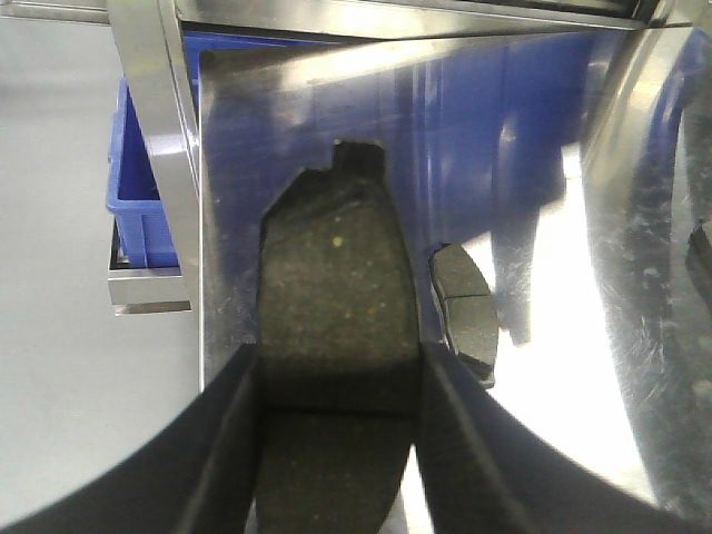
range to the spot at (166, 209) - 0.734 meters
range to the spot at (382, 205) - 0.111 meters
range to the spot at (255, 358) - 0.109 meters
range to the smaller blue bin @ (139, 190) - 1.006 meters
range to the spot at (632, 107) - 0.563 meters
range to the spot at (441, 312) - 0.381 meters
